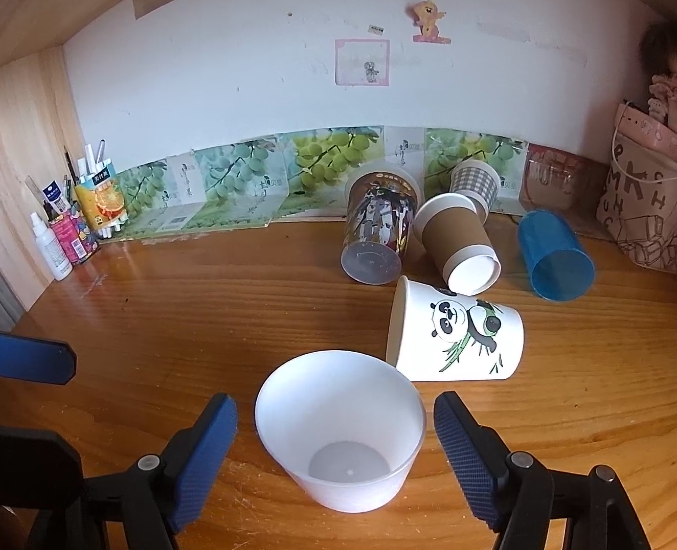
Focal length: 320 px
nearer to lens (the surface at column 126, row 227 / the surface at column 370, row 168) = surface at column 370, row 168
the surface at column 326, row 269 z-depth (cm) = 32.8
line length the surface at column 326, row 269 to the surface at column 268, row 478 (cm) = 21.3
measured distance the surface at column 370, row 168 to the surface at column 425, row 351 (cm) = 22.6
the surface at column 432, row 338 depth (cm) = 17.3
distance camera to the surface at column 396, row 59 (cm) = 34.8
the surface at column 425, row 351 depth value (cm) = 17.3
